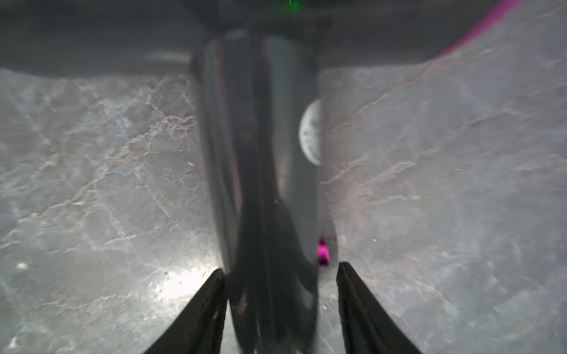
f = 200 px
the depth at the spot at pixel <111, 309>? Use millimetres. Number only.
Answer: 104
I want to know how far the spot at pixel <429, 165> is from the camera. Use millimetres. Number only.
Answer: 93
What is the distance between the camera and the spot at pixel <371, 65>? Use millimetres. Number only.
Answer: 83
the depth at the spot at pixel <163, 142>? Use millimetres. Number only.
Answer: 87
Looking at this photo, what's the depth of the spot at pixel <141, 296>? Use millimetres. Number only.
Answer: 103
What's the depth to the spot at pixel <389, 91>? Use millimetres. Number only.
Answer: 85
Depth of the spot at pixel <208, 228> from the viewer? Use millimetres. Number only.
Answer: 96
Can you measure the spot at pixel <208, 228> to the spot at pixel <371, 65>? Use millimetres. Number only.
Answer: 100
